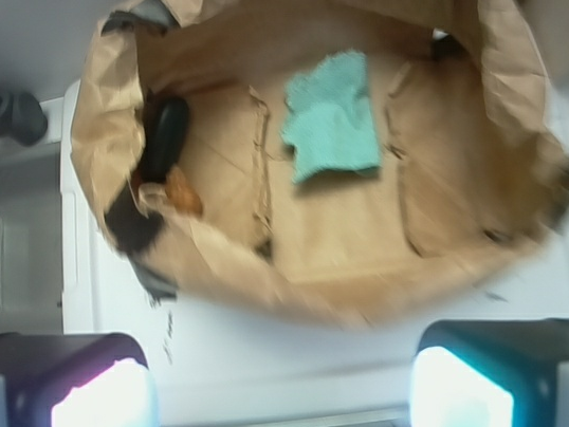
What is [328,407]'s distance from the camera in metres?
0.239

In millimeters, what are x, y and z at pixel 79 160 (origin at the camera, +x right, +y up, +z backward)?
(-109, 29, -179)

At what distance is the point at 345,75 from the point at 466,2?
0.090m

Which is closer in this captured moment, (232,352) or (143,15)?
(143,15)

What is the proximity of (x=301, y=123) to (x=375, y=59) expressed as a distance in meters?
0.087

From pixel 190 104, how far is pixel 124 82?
0.110 metres

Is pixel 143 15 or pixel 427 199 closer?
pixel 143 15

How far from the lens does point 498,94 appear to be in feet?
0.607

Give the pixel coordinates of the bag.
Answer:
(369, 280)

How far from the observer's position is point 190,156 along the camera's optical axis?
0.283 meters

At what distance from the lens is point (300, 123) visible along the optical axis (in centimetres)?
26.3

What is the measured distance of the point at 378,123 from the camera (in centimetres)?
28.0

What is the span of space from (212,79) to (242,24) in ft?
0.166

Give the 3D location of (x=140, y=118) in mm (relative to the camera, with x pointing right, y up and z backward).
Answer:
(-79, 52, -188)

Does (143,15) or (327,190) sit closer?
(143,15)

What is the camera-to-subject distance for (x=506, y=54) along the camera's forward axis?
184 mm

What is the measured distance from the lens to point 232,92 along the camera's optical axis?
0.953 feet

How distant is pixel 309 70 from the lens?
0.963 ft

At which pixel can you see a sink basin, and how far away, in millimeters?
(7, 251), 282 millimeters

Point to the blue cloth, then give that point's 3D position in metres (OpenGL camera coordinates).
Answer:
(332,115), at (0.036, 0.073, -0.264)
